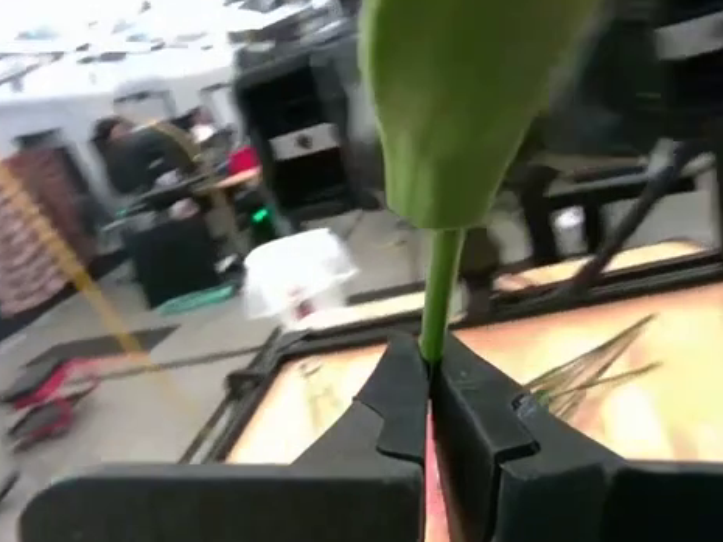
Report the depth value at pixel (61, 145). Reply in plain English.
Approximately 5.31 metres.
What distance is pixel (47, 55) from the camera at? Reply in plain English.
Close to 5.03 metres.
Is it pixel (375, 446) or pixel (90, 257) that's farther from the camera? Reply in plain English.
Pixel (90, 257), by depth.
Give the depth of pixel (366, 392) relative to the camera. Reply in plain English.
0.08 metres, roughly.
I'd like to know which is nearer the camera: pixel (282, 257) or pixel (621, 277). Reply in plain English.
That would be pixel (621, 277).
